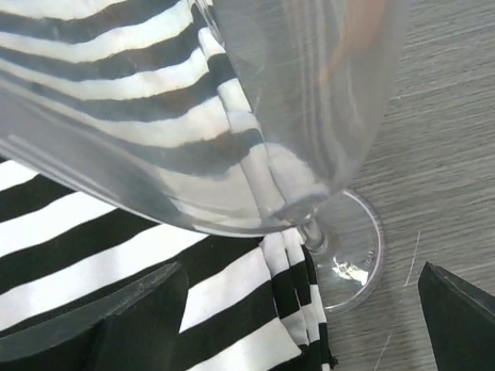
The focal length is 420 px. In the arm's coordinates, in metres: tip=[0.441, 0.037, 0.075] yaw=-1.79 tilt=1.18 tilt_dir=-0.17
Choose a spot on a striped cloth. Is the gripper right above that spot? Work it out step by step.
Striped cloth: at (53, 248)
Spot straight below the gripper: (316, 293)
Gap right in the picture ≈ -0.141 m
Gap up in the picture ≈ 0.026 m
Picture right, in the arm's axes = (cos(yaw), sin(yaw)) = (cos(-1.79), sin(-1.79)) = (-0.217, -0.976)
Picture up, in the arm's axes = (-sin(yaw), cos(yaw)) = (0.976, -0.217)
Move = gap right × picture right + gap up × picture up = -0.141 × (-0.217, -0.976) + 0.026 × (0.976, -0.217) = (0.056, 0.132) m
New position = tip + move = (0.441, 0.037) + (0.056, 0.132) = (0.497, 0.169) m
Distance to move = √(0.056² + 0.132²) = 0.143 m
Lined up (within 0.02 m)? 0.143 ≥ 0.02, so no
